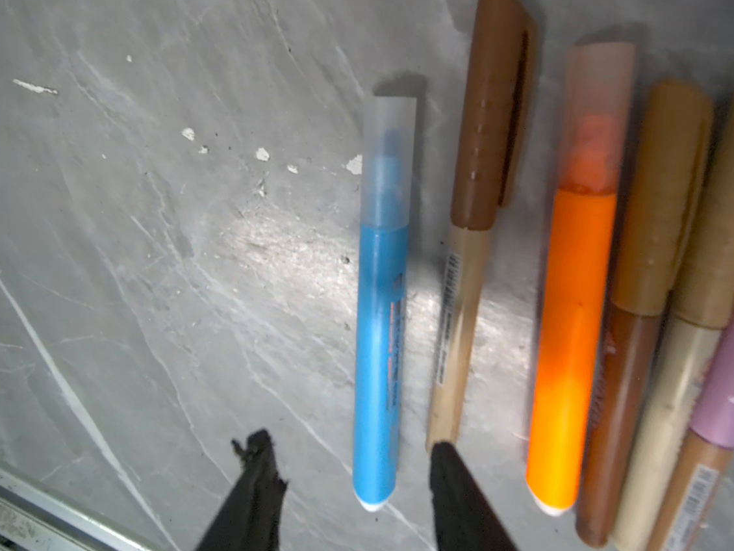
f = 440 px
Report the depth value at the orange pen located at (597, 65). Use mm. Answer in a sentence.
The orange pen located at (597, 65) is at a depth of 115 mm.
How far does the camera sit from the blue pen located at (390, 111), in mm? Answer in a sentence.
The blue pen located at (390, 111) lies at roughly 127 mm from the camera.
